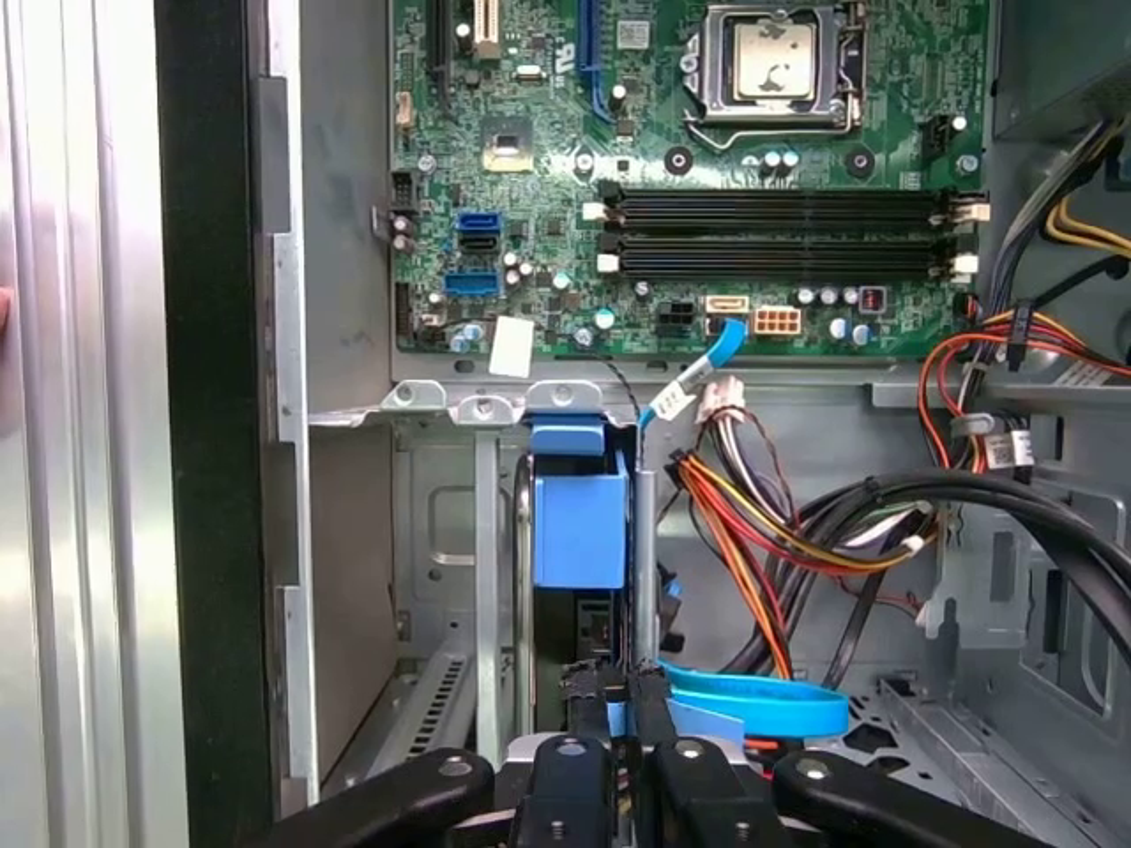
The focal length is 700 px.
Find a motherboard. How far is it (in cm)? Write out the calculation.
Position in the image: (626, 175)
Endpoints: (393, 179), (981, 179)
Apparent size = 981 - 393 = 588 px
Actual size ≈ 24.6 cm
Distance from the camera = focal length × actual size / apparent size = 700 × 24.6 / 588 = 29.3 cm
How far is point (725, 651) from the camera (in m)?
0.32
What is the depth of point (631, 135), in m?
0.29
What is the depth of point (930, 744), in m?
0.26
